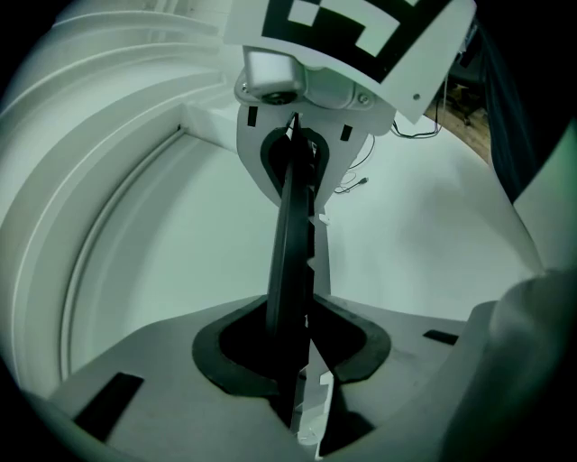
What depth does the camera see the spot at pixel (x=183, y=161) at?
~0.63 m.
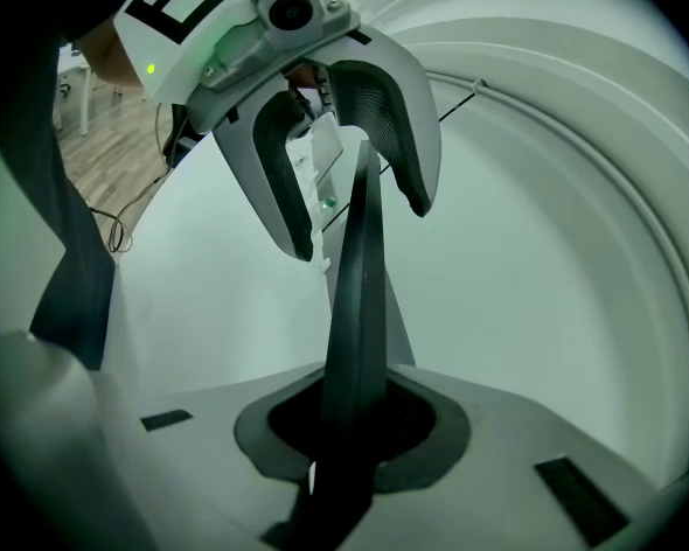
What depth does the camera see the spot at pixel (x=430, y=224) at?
~0.60 m.
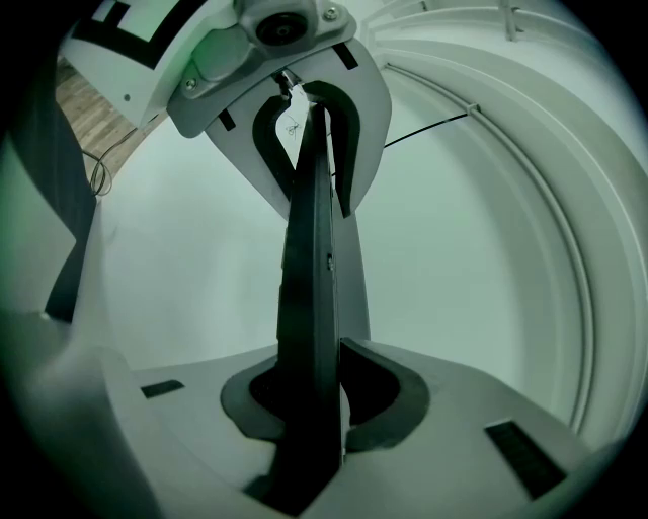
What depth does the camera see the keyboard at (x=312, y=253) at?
~0.06 m.
